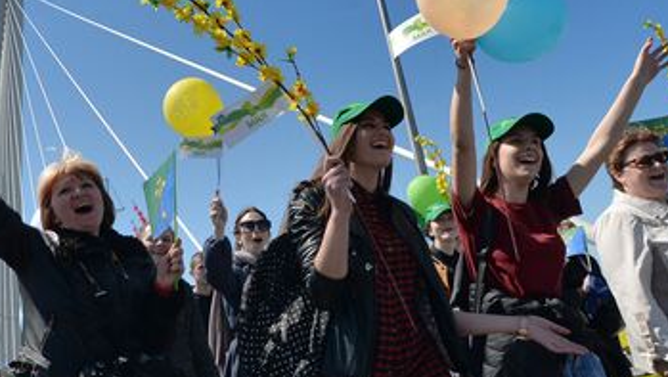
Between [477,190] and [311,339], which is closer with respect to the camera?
[311,339]

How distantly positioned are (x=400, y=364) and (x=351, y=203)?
1.82 ft

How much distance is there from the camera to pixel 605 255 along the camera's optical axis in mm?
3060

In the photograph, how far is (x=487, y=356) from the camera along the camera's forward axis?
255 centimetres

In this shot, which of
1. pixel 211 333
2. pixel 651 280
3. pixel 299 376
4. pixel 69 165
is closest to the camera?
pixel 299 376

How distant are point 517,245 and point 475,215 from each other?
18 centimetres

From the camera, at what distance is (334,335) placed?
2.20m

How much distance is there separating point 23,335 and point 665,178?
105 inches

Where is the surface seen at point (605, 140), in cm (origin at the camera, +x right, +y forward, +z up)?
(108, 297, 19)

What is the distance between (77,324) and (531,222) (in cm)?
165

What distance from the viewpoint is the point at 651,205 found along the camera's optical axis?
122 inches

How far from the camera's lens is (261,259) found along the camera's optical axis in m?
2.31

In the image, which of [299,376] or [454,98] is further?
[454,98]

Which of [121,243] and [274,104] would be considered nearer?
[121,243]

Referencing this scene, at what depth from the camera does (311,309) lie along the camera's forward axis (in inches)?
86.9

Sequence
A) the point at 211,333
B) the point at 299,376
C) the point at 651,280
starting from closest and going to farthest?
the point at 299,376
the point at 651,280
the point at 211,333

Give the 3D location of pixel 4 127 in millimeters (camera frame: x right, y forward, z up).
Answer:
(-7699, 15848, 1424)

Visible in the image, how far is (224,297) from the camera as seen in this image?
4624 mm

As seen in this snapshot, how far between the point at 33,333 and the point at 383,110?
4.68ft

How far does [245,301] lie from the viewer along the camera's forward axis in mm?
2332

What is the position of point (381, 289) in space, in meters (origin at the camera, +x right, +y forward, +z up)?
(0.15, 2.28, -0.33)

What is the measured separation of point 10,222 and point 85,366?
1.71 feet

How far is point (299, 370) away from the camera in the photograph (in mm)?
2151
